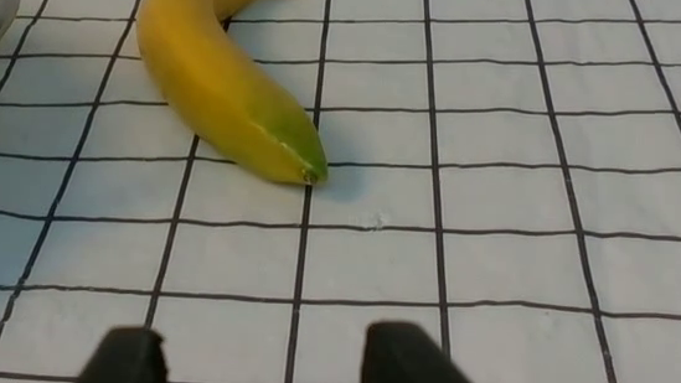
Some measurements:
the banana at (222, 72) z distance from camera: 41.4cm
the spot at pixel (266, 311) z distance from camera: 34.8cm
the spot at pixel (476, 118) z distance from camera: 44.0cm
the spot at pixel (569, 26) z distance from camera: 50.3cm
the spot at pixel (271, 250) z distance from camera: 37.3cm
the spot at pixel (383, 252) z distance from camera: 37.1cm
